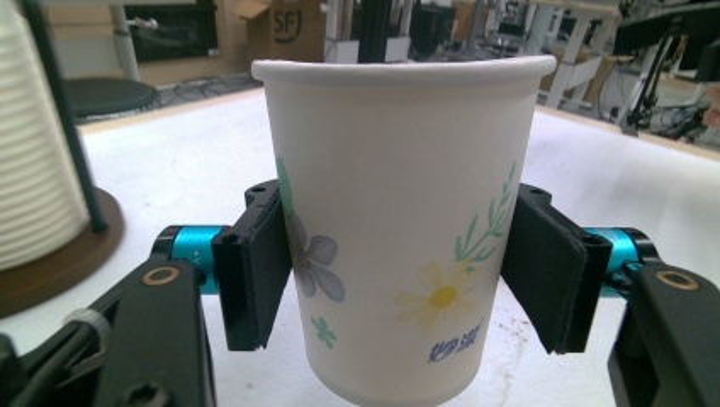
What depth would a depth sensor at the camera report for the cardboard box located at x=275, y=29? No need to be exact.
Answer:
The cardboard box located at x=275, y=29 sits about 2373 mm away.
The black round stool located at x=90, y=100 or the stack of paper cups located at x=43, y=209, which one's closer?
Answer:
The stack of paper cups is closest.
